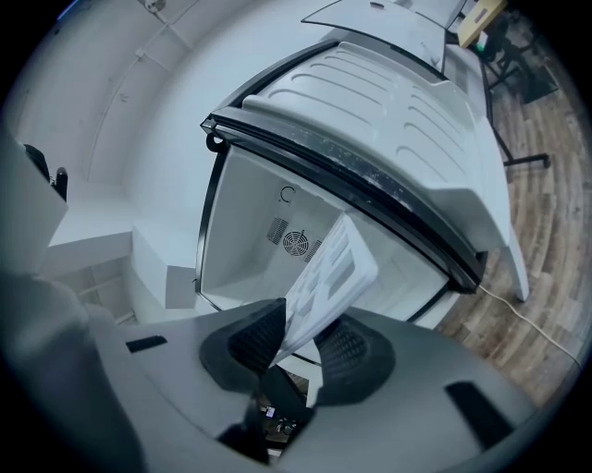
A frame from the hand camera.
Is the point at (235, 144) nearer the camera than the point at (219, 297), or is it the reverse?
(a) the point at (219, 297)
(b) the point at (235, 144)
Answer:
b
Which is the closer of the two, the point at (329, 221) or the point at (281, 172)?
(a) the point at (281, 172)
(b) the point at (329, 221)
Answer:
a
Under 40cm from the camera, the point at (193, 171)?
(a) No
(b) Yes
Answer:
a
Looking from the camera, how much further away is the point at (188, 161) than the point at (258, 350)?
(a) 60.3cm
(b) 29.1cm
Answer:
a
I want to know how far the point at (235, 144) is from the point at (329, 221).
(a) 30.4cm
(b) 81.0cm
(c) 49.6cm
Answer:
a
